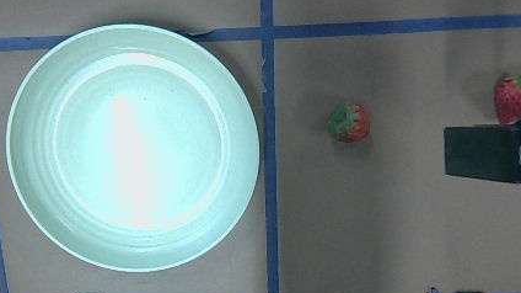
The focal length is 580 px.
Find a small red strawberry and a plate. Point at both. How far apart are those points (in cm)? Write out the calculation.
Small red strawberry: at (516, 92), depth ~ 43.4 cm
Plate: at (134, 138), depth ~ 46.3 cm
Offset in the image plane ~ 29.5 cm
Depth offset = 46.3 - 43.4 = 2.9 cm
Total distance = sqrt(offset in the image plane**2 + depth offset**2) = sqrt(29.5**2 + 2.9**2) = 29.6 cm
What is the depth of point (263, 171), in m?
0.478
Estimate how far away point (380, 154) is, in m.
0.474
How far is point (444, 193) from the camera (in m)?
0.483
